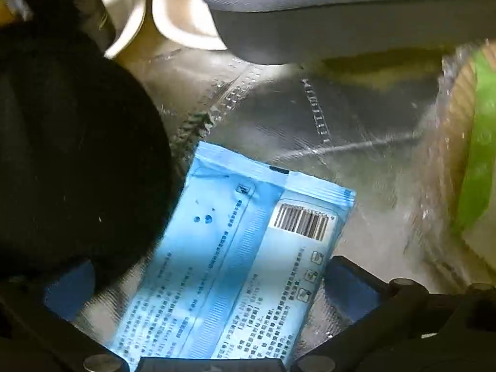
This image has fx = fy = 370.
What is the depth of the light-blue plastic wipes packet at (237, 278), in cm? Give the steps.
Physical size ≈ 6.2 cm
Opposite edges: (158, 245), (308, 308)
Apparent size = √((308 − 158)² + (308 − 245)²) = 163 px
Depth = focal length × physical size ÷ apparent size = 370 × 6.2 ÷ 163 = 14.1 cm
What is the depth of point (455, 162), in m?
0.140
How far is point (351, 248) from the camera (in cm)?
15.6
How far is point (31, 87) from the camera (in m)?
0.130
